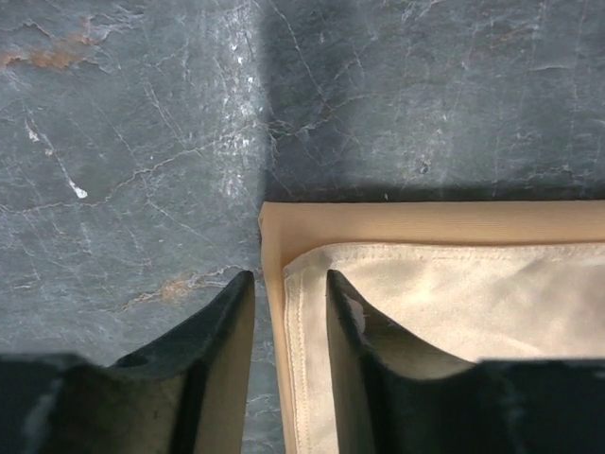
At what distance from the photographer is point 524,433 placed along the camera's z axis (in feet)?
0.099

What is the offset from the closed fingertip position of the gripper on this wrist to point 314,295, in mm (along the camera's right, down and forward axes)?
(10, 9, 19)

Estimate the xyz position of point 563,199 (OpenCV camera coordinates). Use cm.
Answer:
(9.2, -1.0, 14.4)

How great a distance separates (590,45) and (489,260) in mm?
76

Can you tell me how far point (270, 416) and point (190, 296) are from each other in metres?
0.096

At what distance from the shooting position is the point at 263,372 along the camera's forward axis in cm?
20.8

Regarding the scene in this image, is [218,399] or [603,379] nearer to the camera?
[603,379]

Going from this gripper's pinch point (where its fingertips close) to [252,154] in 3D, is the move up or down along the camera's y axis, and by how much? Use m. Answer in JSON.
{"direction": "up", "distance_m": 0.044}

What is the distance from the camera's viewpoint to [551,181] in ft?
0.462

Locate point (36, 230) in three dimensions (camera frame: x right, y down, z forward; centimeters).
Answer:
(-11.0, 0.1, 16.5)

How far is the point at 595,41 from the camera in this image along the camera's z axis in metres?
0.116

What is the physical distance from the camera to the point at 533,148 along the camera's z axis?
0.442 ft

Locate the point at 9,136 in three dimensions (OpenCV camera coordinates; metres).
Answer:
(-0.105, -0.032, 0.142)

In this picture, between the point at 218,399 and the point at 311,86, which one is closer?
the point at 218,399

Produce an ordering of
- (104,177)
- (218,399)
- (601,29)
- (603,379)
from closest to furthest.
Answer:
(603,379) → (218,399) → (601,29) → (104,177)

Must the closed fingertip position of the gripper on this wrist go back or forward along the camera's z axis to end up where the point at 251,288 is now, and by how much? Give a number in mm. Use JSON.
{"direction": "back", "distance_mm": 21}

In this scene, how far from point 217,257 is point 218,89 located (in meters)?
0.069

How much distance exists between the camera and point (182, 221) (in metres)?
0.159

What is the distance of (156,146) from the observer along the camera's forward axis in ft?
0.464

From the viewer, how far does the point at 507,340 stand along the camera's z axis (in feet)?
0.598

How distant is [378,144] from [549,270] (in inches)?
3.37

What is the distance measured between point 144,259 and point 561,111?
0.161m

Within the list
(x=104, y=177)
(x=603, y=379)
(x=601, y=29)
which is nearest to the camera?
(x=603, y=379)

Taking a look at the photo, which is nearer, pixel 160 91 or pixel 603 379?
pixel 603 379

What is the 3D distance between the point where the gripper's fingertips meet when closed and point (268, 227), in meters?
0.020

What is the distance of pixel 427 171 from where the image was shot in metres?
0.142
